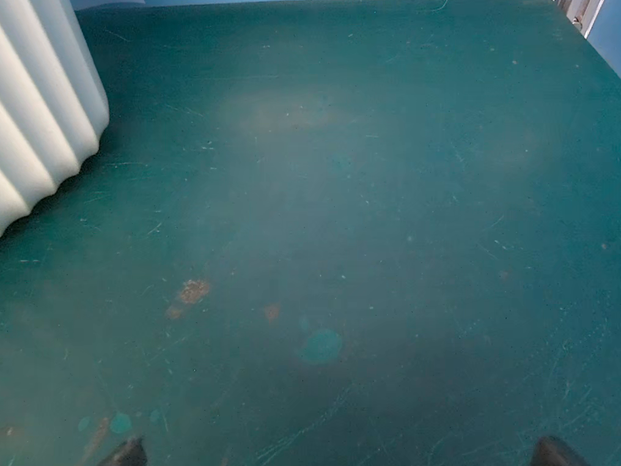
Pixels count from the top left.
**Question:** How far does the camera sit from point column 154, row 61?
**Answer:** 329 millimeters

**Question:** Work out whether point column 268, row 258 or point column 255, row 388 is the more distant one.
**Answer:** point column 268, row 258

**Question:** How far does point column 268, row 258 sit from point column 154, row 61?
**Answer:** 206 millimeters

**Question:** I'd like the distance from the camera to point column 235, row 189.
**Answer:** 243 millimeters

**Question:** depth from camera for point column 615, row 103
**Answer:** 270 millimeters

**Question:** From where this photo was taken, how far away is point column 493, row 162?
**Answer:** 246 millimeters

**Question:** From this vantage point, how far off is point column 410, row 173?
**Answer:** 245 millimeters

